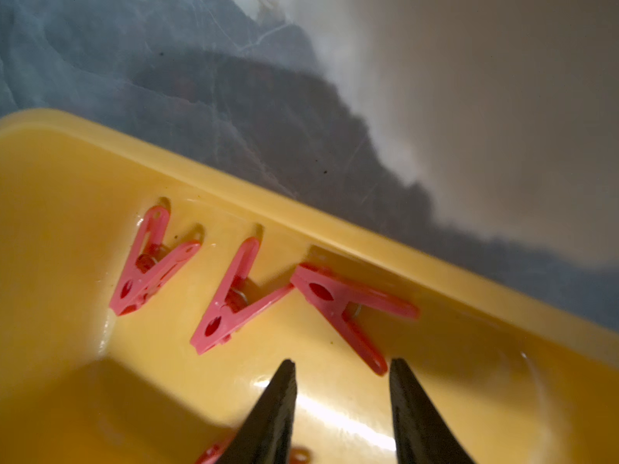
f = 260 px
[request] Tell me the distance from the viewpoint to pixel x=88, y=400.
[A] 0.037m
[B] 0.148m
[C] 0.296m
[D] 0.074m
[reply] B
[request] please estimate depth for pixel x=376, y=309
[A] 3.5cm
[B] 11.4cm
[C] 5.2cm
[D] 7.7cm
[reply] B
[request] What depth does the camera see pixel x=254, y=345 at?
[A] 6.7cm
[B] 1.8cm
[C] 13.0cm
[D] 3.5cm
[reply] C
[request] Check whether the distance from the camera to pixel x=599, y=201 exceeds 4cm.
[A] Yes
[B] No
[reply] A
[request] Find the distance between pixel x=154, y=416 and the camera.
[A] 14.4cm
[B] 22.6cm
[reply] A
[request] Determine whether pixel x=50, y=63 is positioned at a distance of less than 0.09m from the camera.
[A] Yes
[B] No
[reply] B
